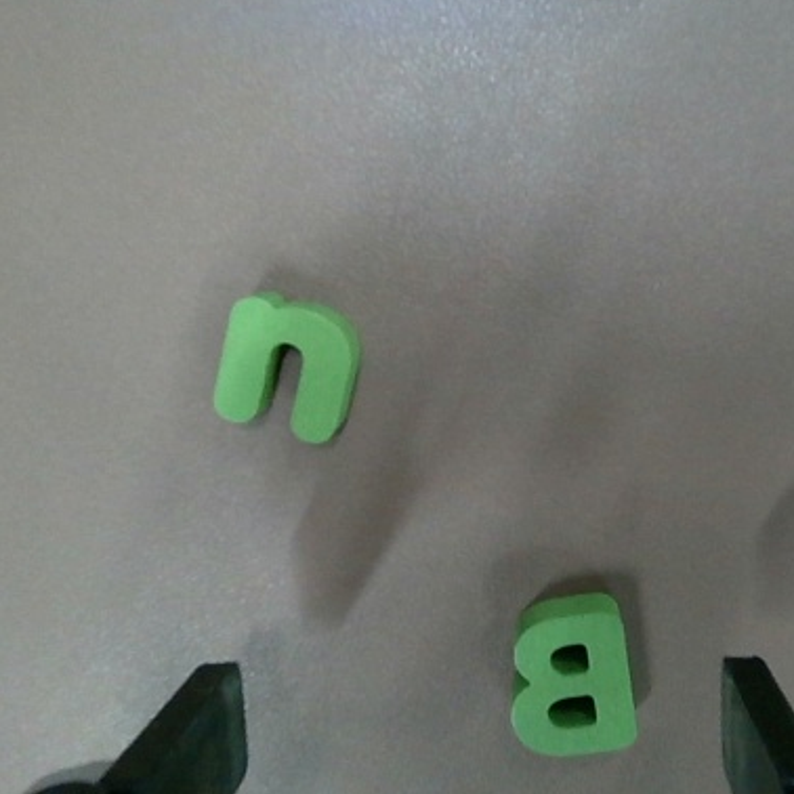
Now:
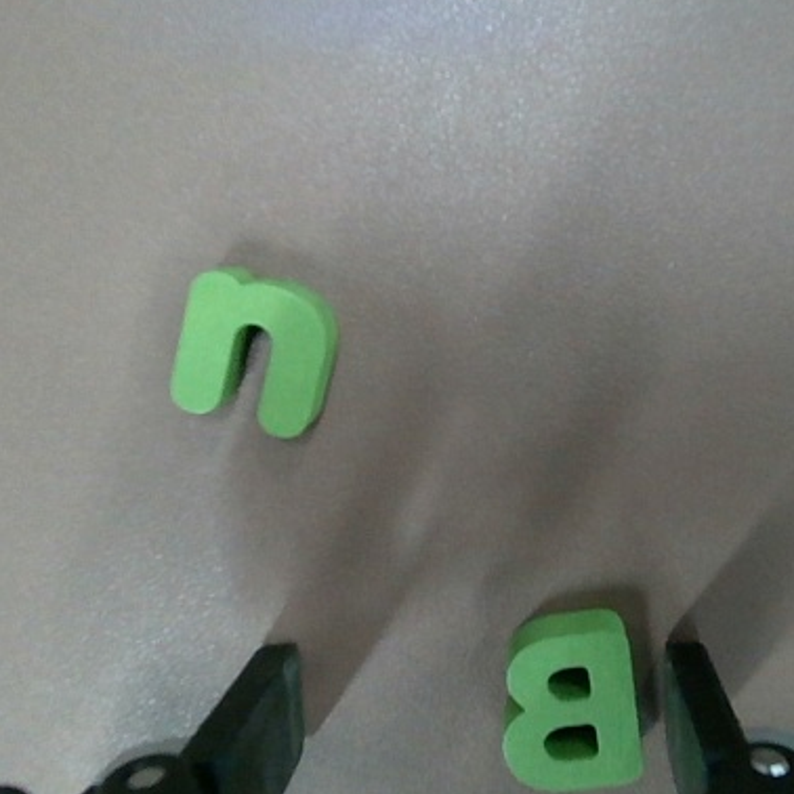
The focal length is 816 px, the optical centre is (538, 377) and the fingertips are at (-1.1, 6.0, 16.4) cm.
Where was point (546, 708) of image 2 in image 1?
[549, 682]
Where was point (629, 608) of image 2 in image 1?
[622, 592]
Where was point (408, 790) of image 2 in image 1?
[425, 758]
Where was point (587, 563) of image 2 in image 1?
[584, 553]
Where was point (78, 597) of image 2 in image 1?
[130, 587]
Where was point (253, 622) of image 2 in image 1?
[285, 608]
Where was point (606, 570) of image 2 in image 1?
[601, 558]
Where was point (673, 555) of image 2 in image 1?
[662, 545]
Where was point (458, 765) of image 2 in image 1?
[471, 734]
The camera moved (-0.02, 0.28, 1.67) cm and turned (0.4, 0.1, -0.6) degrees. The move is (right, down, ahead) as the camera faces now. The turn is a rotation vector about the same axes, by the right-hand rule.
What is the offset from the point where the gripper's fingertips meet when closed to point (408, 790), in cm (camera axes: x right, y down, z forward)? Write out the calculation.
In image 1: (425, 758)
Lens distortion: small
With the camera's turn undone = (425, 758) rotated by (-0.4, -0.1, 0.6) degrees = (419, 764)
Disparity in y = 764 - 790 = -26 px
Pixels from centre = 764 - 377 = 387 px
Depth = (focal length * move down - pixels from centre * move ahead) / disparity = (816 * 0.28 - 387 * 1.67) / (-26) = (228.48 - 646.29) / (-26) = -417.81 / (-26) = 16.1 cm
Right of the camera = (x - centre x) * depth / focal length = (408 - 538) * 16.1 / 816 = -2.6 cm
Down from the camera = (y - centre y) * depth / focal length = (790 - 377) * 16.1 / 816 = 8.1 cm
Offset = (right, down, depth) - fingertips = (-2.6, 8.1, 16.1) - (-1.1, 6.0, 16.4) = (-1.5, 2.1, -0.3) cm
If I closed now, would that point be between the fingertips? no
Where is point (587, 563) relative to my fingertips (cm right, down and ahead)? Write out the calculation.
In image 1: (584, 553)
Lens distortion: small
With the camera's turn undone = (584, 553) rotated by (-0.4, -0.1, 0.6) degrees = (581, 559)
Disparity in x = 581 - 587 = -6 px, too small to triangulate
Depth by eye ~ 14.4 cm
Right of the camera = (x - centre x) * depth / focal length = (587 - 538) * 14.4 / 816 = 0.9 cm
Down from the camera = (y - centre y) * depth / focal length = (563 - 377) * 14.4 / 816 = 3.3 cm
Offset = (right, down, depth) - fingertips = (0.9, 3.3, 14.4) - (-1.1, 6.0, 16.4) = (2.0, -2.7, -2.0) cm
If I closed now, would that point be between the fingertips? no
